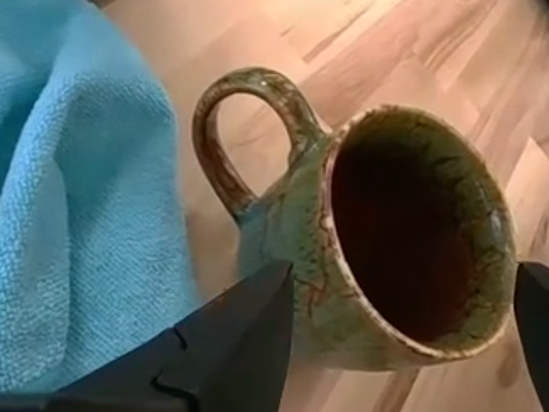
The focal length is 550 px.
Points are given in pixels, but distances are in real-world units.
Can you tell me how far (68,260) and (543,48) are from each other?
494 millimetres

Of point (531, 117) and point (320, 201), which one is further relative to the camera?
point (531, 117)

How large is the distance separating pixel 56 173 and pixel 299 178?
3.93 inches

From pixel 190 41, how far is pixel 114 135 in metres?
0.093

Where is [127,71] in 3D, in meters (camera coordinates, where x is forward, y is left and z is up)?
(0.248, 0.062, 0.058)

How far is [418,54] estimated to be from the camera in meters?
0.414

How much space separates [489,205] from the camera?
0.233 metres

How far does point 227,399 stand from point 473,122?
402 millimetres

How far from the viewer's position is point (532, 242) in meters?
0.418

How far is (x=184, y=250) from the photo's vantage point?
0.852 feet

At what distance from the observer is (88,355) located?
0.747 ft

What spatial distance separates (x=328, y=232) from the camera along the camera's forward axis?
18.1 centimetres

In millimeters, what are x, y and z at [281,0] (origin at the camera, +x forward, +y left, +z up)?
(360, -5, 135)

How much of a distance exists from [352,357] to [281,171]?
141mm

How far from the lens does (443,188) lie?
0.802ft

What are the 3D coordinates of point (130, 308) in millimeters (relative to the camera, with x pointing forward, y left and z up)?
(236, 57, -42)

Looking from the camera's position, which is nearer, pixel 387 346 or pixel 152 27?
pixel 387 346

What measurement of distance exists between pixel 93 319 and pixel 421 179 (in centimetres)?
15.0

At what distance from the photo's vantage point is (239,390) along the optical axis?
7.7cm

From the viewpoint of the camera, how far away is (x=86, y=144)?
0.806ft

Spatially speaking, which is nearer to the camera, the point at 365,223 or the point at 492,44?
the point at 365,223

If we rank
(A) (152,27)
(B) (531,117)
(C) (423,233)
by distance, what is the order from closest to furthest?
(C) (423,233), (A) (152,27), (B) (531,117)

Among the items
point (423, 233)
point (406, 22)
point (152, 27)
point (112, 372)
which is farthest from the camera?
point (406, 22)
